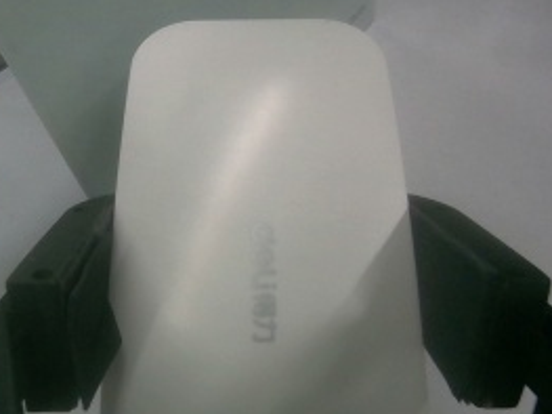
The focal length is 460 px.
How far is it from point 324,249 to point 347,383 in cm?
2.4

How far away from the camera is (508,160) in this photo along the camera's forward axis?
234mm

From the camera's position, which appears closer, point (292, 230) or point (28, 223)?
point (292, 230)

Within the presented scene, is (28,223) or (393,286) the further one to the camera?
(28,223)

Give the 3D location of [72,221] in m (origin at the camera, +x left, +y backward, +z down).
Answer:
(0.039, -0.082, 0.003)

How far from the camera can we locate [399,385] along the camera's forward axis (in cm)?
8.4

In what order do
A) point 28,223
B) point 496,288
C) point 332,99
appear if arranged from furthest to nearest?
point 28,223 > point 332,99 > point 496,288

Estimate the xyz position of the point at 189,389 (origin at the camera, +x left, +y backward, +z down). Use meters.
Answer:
(0.015, -0.079, 0.032)

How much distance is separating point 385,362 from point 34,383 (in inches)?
2.33

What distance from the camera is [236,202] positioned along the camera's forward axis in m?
0.089

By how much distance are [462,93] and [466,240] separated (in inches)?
7.84

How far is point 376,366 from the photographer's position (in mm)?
84

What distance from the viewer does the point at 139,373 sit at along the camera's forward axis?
0.260 feet

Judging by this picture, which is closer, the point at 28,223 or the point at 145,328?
the point at 145,328

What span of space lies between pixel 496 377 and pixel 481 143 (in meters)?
0.183

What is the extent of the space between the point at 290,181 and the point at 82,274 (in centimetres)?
4.3

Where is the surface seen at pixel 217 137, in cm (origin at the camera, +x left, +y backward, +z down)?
(1.2, -9.2, -1.4)

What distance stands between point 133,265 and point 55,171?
5.25 inches

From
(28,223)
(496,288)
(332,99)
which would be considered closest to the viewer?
(496,288)

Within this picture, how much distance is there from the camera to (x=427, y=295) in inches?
3.55

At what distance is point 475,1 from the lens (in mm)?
316

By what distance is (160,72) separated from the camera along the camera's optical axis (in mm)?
96

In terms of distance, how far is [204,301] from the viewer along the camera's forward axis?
0.271ft
